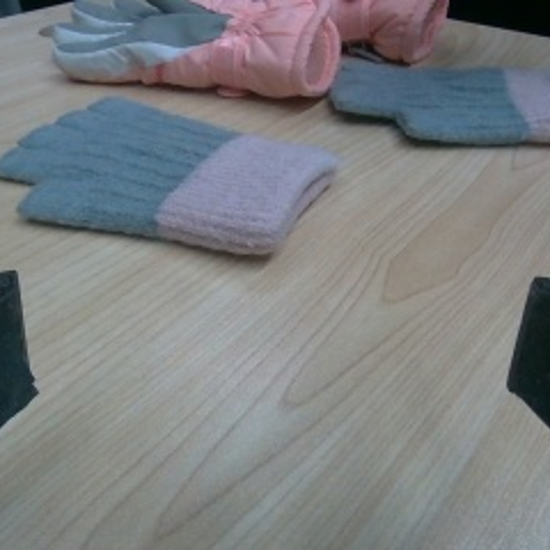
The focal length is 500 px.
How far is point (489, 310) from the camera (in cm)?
17.6
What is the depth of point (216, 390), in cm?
15.2
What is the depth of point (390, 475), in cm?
13.1
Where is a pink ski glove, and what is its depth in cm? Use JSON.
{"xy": [244, 46], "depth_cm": 29.5}
